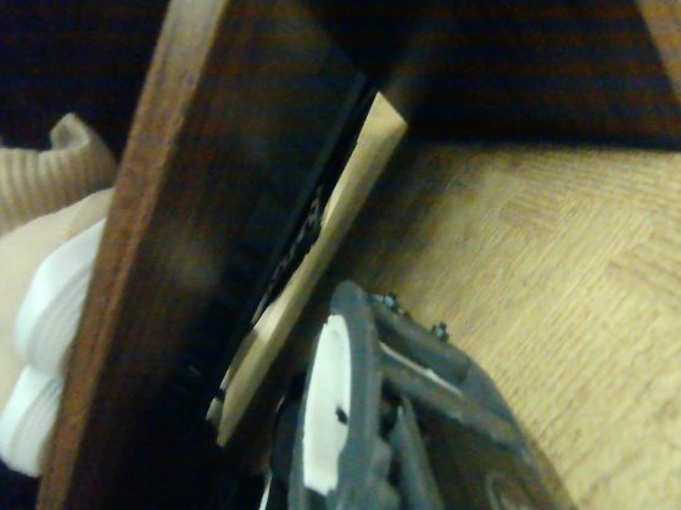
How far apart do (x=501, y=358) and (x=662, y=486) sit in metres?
0.05

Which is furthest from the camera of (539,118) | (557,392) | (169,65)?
(539,118)

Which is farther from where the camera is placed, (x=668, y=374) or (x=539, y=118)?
(x=539, y=118)

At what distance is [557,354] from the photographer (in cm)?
11.4

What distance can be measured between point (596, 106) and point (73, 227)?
0.17 meters

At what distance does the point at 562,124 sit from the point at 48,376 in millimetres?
207

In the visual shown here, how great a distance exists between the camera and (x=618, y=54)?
9.5 centimetres

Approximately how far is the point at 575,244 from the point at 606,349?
3.8cm

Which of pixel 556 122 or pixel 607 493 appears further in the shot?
pixel 556 122

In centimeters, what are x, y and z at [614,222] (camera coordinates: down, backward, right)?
(-1.0, -11.8, 8.4)

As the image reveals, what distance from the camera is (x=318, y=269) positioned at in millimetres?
365

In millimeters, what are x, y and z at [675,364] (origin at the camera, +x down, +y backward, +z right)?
(25, -89, 76)

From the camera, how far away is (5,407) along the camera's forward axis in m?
0.12

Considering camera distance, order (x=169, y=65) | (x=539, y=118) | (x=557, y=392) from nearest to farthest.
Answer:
1. (x=169, y=65)
2. (x=557, y=392)
3. (x=539, y=118)

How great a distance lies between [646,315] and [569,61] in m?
0.07

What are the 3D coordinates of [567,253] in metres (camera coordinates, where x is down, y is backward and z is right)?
(-0.001, -0.127, 0.075)

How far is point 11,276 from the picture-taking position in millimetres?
111

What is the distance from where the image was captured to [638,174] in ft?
0.39

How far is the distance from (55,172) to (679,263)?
0.20m

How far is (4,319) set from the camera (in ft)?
0.36

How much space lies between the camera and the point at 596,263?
0.12m

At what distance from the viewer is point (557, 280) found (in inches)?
4.93

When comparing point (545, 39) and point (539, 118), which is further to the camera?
point (539, 118)
